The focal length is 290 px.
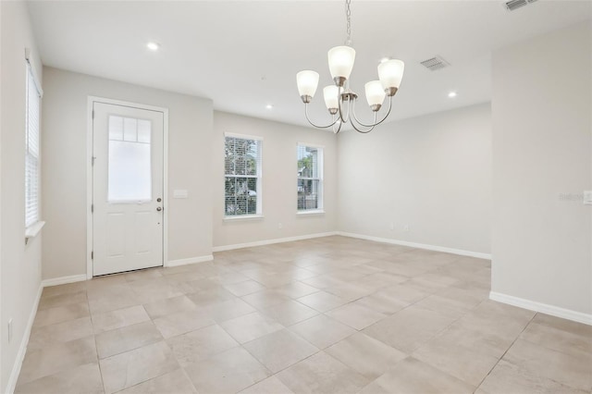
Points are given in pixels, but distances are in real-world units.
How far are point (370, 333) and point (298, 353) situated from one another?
0.69 m

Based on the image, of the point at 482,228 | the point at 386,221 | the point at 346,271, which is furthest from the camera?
the point at 386,221

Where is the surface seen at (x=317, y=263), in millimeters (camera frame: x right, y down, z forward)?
(363, 1104, 4848)

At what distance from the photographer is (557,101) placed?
2.80 m

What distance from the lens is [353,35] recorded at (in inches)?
114

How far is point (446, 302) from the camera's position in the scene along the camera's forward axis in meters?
3.16

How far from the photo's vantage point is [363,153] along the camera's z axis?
23.6 ft

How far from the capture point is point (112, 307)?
3020 millimetres

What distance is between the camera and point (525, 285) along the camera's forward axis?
118 inches

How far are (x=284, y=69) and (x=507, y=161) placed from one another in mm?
2791

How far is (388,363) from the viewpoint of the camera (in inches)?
80.2

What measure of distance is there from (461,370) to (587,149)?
2.33m

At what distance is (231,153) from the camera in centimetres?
600

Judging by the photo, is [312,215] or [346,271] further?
[312,215]

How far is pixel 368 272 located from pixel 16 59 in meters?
4.33

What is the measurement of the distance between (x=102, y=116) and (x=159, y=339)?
3209 mm

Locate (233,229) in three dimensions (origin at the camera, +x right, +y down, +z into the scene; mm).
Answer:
(-1283, 675, 5965)

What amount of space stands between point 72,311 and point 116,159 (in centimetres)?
210

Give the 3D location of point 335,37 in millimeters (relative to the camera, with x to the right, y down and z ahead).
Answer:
(396, -1609, 2928)

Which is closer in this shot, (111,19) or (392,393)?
(392,393)

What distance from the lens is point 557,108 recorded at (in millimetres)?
2795

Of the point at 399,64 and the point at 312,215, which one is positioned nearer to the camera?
the point at 399,64

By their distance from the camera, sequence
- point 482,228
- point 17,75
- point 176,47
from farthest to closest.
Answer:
point 482,228, point 176,47, point 17,75
